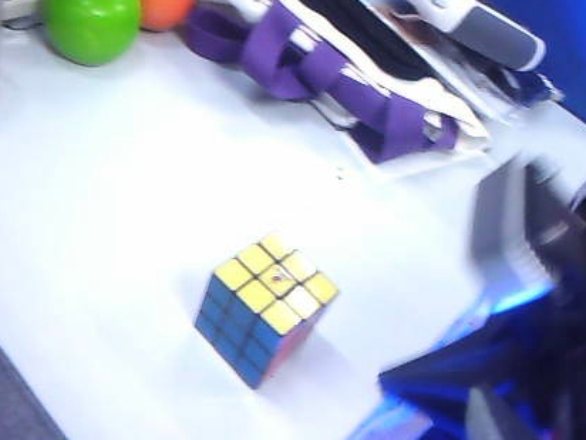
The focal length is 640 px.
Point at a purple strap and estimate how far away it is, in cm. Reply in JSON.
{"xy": [391, 128], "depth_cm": 55.1}
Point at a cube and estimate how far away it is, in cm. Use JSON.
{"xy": [268, 295], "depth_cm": 36.7}
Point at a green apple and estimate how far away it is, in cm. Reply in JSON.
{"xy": [91, 4], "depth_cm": 51.5}
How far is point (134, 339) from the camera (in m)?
0.39
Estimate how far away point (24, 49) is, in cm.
54.6
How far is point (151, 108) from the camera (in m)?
0.54
